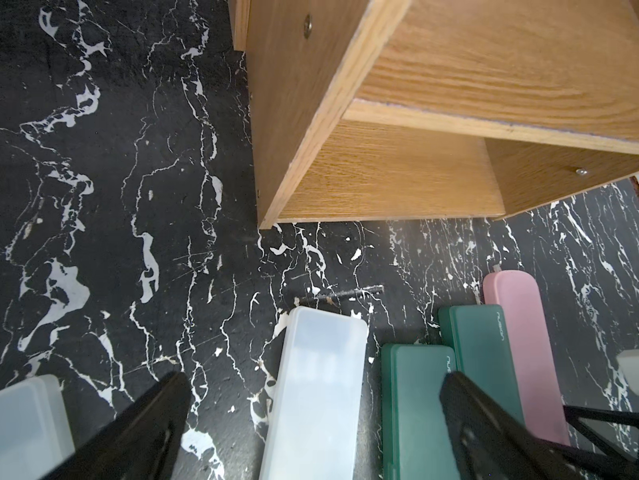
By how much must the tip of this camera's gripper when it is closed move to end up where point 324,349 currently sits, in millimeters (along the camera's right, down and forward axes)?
(5, 36, 127)

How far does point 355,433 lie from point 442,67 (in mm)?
242

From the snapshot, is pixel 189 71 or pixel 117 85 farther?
pixel 189 71

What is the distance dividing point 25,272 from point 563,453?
0.48 m

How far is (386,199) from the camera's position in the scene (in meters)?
0.29

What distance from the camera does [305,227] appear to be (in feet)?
0.89

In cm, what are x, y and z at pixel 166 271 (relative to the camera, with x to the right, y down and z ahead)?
(-12.6, 2.4, 22.0)

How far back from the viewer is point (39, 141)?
0.21m

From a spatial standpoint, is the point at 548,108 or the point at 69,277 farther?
the point at 69,277

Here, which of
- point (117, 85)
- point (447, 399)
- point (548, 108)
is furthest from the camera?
point (117, 85)

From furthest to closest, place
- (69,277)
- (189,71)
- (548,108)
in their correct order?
(189,71) > (69,277) > (548,108)

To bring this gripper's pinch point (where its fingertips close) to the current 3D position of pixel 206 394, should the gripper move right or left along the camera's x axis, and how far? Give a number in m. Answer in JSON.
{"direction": "left", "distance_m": 0.088}

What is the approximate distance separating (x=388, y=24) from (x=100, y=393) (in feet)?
0.86

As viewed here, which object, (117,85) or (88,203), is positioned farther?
(117,85)

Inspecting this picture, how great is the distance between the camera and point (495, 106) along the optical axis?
0.421 ft

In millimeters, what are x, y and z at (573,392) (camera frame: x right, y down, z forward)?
(322, 180, 345)

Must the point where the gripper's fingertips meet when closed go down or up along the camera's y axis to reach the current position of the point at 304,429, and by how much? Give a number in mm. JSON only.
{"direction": "down", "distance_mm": 90}

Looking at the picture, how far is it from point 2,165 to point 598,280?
0.71m

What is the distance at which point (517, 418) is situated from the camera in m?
0.28

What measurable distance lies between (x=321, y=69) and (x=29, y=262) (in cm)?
24.2

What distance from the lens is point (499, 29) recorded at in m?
0.15

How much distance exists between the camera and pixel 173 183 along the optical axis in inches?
9.32

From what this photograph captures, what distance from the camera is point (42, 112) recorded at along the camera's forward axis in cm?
21.4

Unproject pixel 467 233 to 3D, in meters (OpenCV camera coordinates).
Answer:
(0.189, -0.008, 0.344)

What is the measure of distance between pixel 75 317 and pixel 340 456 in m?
0.22

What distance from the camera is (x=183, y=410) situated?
0.09 m

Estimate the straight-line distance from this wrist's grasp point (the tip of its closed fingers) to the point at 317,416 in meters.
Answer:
0.14
